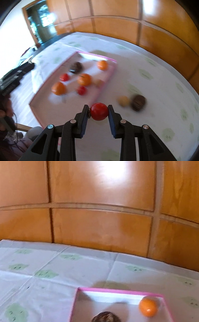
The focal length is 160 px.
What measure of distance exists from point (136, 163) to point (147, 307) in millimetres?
430

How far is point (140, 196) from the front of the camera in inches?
20.30

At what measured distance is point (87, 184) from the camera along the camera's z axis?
544 mm

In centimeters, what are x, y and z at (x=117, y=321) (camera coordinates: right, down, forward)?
(3.2, 12.5, 23.7)

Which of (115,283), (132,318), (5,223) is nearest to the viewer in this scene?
(132,318)

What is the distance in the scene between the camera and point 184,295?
1.220 ft

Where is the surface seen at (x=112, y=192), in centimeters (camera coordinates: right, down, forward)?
(4.9, -16.6, 53.4)

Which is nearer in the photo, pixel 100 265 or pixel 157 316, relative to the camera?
pixel 157 316

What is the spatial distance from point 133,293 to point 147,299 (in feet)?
0.113

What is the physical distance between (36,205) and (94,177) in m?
0.252

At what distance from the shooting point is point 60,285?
0.360m

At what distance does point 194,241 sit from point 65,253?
45.2cm

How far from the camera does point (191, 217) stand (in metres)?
0.486

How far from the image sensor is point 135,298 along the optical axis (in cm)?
31.5

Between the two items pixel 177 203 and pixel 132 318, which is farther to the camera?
pixel 177 203

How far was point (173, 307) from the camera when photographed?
0.325m

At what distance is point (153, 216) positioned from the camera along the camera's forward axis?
20.85 inches

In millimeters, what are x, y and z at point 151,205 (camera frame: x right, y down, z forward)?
(173, -125, 514)

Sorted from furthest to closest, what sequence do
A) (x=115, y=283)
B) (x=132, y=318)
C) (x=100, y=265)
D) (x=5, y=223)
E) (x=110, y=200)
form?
(x=5, y=223) → (x=110, y=200) → (x=100, y=265) → (x=115, y=283) → (x=132, y=318)

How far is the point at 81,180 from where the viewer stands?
0.544 m

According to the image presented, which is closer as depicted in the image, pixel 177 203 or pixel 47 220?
pixel 177 203

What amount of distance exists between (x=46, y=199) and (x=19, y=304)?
1.404 ft

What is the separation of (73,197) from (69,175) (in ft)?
0.279
